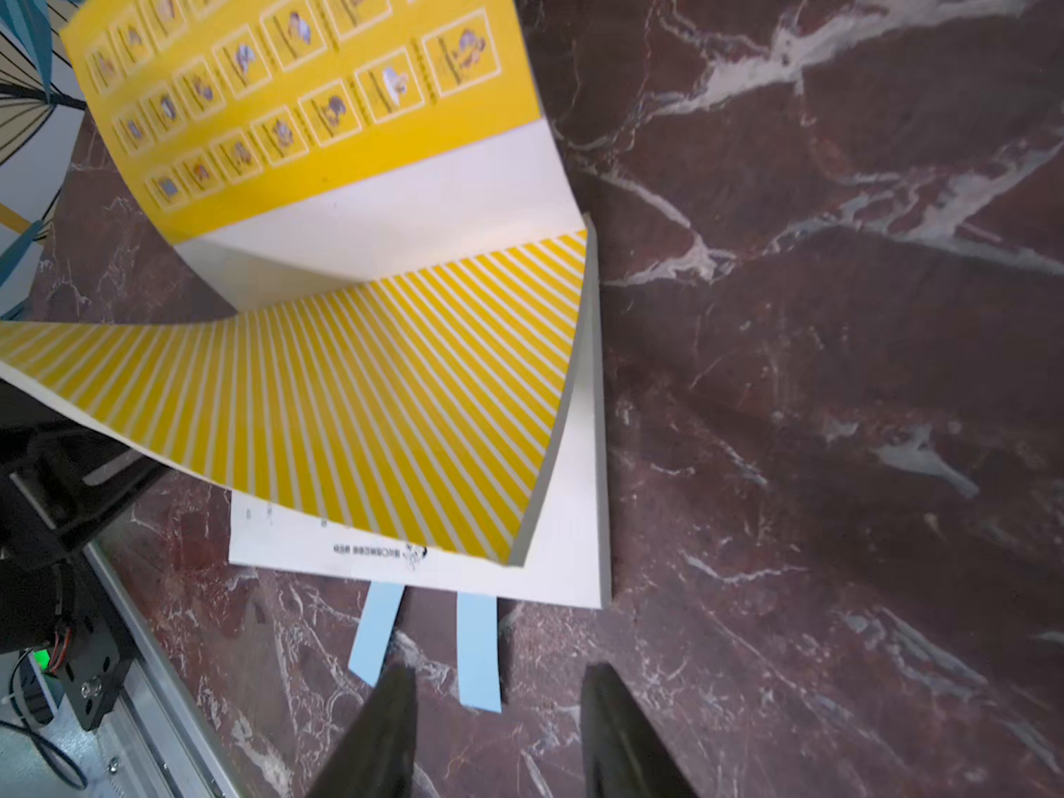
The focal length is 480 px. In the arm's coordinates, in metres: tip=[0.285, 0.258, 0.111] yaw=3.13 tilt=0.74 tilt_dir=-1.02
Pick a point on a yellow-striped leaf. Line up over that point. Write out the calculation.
Yellow-striped leaf: at (341, 410)
Going straight down, the gripper lands at: (610, 592)
Error right in the picture ≈ -0.079 m
Error up in the picture ≈ 0.062 m
Picture right, in the arm's axes = (cos(yaw), sin(yaw)) = (cos(3.13), sin(3.13)) = (-1.000, 0.012)
Picture up, in the arm's axes = (-sin(yaw), cos(yaw)) = (-0.012, -1.000)
Move = error right * picture right + error up * picture up = -0.079 * (-1.000, 0.012) + 0.062 * (-0.012, -1.000) = (0.078, -0.063) m
Goal = tip + move = (0.285, 0.258) + (0.078, -0.063) = (0.363, 0.195) m
Distance to move = sqrt(0.078^2 + (-0.063)^2) = 0.100 m
Lined up to begin with (within 0.02 m)? 0.100 >= 0.02, so no
